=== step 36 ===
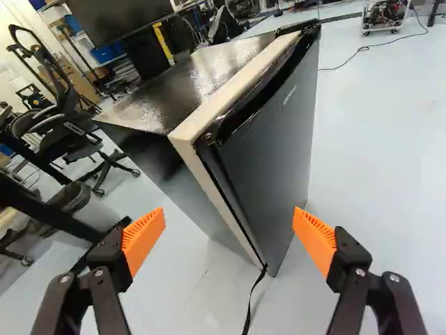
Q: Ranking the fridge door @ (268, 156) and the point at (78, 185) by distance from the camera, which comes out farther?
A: the point at (78, 185)
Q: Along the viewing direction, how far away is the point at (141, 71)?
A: 133.5 inches
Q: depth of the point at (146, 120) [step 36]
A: 11.6 inches
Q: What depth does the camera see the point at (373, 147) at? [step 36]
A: 42.1 inches
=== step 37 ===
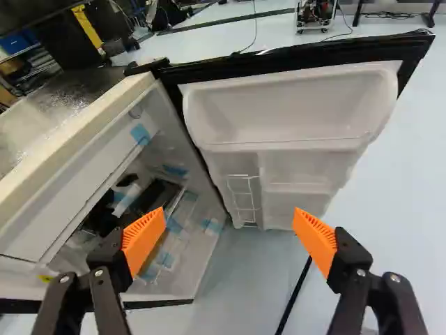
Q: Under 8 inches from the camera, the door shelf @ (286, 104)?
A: nope
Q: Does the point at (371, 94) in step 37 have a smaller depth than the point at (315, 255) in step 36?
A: nope
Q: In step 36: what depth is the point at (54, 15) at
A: 90.3 inches
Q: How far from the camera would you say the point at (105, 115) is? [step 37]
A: 10.8 inches
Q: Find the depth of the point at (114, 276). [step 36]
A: 4.2 inches
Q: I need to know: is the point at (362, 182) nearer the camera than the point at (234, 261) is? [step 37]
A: nope
